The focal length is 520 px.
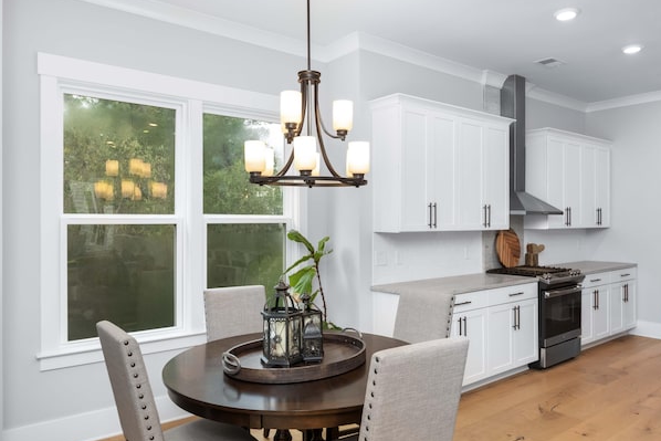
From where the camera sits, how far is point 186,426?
228cm

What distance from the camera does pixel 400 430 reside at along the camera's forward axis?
165cm

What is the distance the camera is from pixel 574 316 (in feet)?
16.1

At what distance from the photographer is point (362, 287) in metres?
3.97

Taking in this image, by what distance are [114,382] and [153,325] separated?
62.6 inches

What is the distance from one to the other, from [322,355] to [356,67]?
253cm

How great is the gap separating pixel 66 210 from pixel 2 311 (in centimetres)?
66

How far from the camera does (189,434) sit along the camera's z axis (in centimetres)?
216

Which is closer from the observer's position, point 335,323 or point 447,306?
point 447,306

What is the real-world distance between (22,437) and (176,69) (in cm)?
240

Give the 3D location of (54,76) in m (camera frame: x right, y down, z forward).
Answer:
(-1.60, -0.83, 3.05)

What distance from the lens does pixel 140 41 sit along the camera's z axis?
336 centimetres

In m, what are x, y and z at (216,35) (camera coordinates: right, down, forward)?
(-0.80, -1.30, 3.68)

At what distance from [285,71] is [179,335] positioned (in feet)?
6.89

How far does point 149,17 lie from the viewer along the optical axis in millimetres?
3392

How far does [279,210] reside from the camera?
4.14 metres

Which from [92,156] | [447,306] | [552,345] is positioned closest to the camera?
[447,306]

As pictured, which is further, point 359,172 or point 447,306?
point 447,306

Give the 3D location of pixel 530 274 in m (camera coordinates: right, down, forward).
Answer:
(1.81, 0.49, 4.70)

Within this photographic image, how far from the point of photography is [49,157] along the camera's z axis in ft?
9.97

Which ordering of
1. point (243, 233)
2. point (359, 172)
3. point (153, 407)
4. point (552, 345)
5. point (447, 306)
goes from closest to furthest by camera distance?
point (153, 407), point (359, 172), point (447, 306), point (243, 233), point (552, 345)

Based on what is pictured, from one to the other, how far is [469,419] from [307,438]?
1.50m

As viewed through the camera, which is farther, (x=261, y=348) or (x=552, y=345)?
(x=552, y=345)
